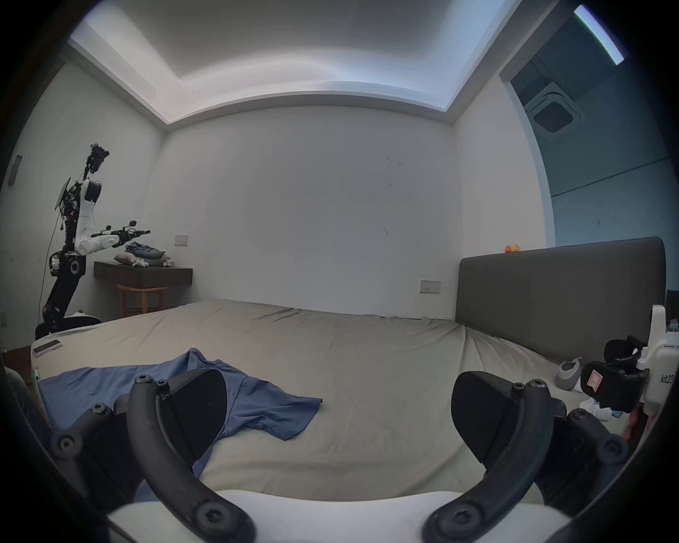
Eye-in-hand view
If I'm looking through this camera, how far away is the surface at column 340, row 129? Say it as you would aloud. one hundred forty-eight centimetres
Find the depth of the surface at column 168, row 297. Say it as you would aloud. one hundred thirty-seven centimetres
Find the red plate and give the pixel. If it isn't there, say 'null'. null
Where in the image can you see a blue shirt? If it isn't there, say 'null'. column 257, row 401
